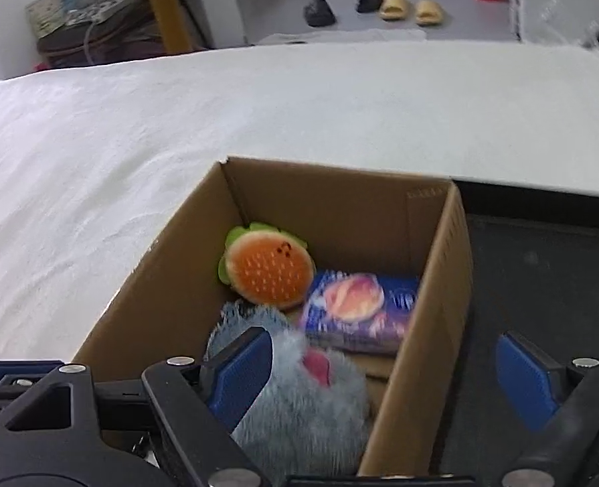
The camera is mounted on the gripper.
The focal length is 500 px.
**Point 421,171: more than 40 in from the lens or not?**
No

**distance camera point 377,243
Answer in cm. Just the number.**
31

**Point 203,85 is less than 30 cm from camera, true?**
No

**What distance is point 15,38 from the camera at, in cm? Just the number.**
143

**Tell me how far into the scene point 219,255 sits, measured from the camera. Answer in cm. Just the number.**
34

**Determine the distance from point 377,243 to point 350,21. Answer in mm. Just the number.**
1938

